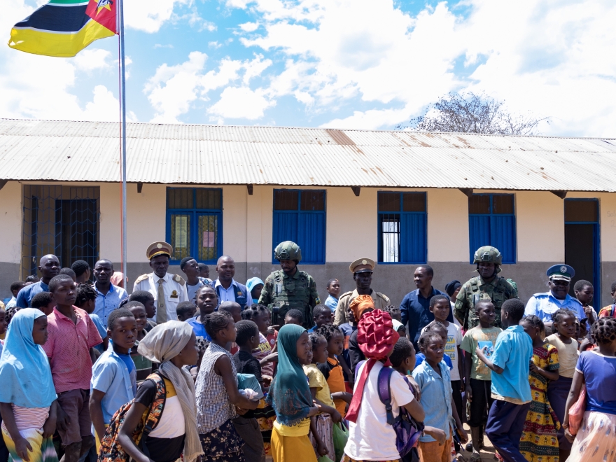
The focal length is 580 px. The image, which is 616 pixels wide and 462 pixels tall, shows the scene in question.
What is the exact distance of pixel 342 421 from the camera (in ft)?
13.6

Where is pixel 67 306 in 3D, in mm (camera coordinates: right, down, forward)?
(-1646, 520, 4009)

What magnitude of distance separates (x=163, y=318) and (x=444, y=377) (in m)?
3.16

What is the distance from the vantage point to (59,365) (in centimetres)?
386

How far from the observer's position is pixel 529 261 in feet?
37.6

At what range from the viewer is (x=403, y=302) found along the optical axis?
18.9 feet

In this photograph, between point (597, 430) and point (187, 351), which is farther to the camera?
point (597, 430)

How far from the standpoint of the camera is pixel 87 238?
11.7 meters

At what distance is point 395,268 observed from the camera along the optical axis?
36.2 feet

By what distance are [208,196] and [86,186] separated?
2.17m

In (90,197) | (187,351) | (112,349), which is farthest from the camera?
(90,197)

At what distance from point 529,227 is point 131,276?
25.2ft

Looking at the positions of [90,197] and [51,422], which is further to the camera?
[90,197]

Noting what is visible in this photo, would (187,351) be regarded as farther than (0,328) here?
No

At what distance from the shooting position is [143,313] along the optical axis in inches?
157

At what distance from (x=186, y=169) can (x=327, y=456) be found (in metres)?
7.20

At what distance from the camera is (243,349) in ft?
12.4

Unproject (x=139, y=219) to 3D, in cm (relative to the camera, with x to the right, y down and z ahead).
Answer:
(-301, -21, 1043)

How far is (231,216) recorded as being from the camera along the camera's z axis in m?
10.7

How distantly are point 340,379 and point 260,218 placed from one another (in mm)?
6606

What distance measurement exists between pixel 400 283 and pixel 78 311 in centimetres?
766

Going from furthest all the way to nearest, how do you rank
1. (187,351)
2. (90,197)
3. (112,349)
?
(90,197) > (112,349) > (187,351)

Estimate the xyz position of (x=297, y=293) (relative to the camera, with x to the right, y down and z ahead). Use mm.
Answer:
(-99, 618, 5716)
